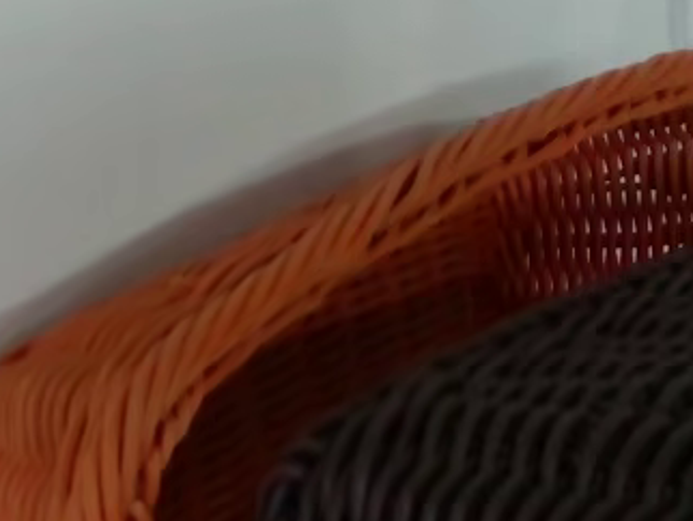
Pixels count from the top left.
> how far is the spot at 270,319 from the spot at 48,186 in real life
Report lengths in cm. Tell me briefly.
Roughly 9.1 cm.
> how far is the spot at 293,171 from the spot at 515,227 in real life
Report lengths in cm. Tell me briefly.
Roughly 10.7 cm.
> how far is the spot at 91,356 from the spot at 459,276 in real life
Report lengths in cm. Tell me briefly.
Roughly 21.5 cm.
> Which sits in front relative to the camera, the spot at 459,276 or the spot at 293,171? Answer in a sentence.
The spot at 293,171 sits closer.
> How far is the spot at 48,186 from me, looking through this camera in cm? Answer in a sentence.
The camera is 30.7 cm from the spot at 48,186.
